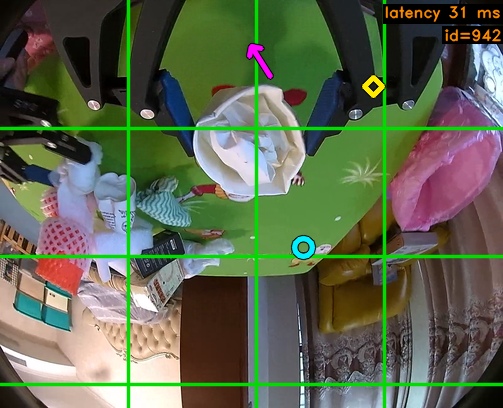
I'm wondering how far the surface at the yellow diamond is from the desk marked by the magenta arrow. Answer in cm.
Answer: 9.3
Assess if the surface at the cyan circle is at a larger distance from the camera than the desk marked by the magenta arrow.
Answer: yes
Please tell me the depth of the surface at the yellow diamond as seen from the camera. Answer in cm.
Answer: 5.3
